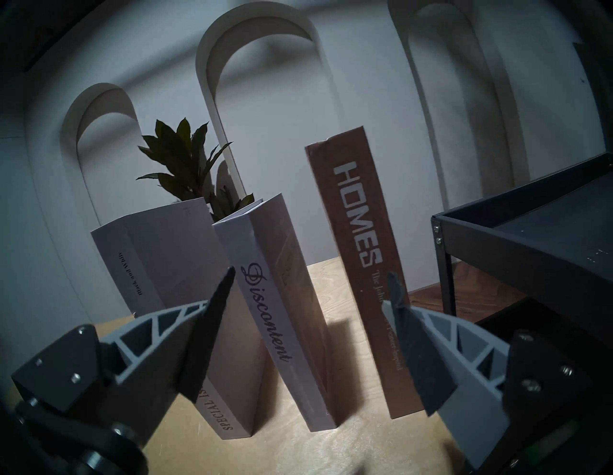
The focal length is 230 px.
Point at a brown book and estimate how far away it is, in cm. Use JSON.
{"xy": [341, 162], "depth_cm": 14.8}
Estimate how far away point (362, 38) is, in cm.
124.9
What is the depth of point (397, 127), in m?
1.385
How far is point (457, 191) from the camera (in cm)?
166.6
